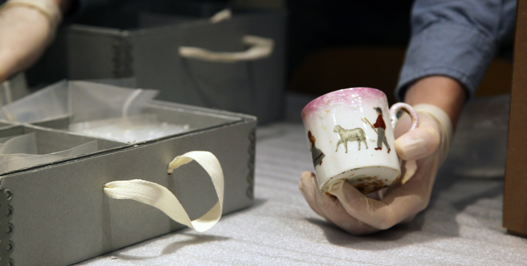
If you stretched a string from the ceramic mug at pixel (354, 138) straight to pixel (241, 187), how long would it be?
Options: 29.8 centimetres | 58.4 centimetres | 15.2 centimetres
15.2 centimetres
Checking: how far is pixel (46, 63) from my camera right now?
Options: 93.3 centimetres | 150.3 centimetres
93.3 centimetres
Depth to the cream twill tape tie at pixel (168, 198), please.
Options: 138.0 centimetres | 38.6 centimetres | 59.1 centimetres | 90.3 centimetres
59.1 centimetres
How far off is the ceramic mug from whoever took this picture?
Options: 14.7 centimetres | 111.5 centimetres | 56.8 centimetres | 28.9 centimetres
56.8 centimetres
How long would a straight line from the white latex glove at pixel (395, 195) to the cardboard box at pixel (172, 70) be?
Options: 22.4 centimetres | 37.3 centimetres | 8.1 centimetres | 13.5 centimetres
37.3 centimetres
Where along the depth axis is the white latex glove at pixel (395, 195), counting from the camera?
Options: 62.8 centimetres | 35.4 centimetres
62.8 centimetres
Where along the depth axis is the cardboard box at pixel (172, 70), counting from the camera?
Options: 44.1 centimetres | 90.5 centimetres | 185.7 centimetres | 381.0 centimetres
90.5 centimetres
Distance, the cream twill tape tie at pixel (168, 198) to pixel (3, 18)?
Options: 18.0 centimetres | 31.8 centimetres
31.8 centimetres
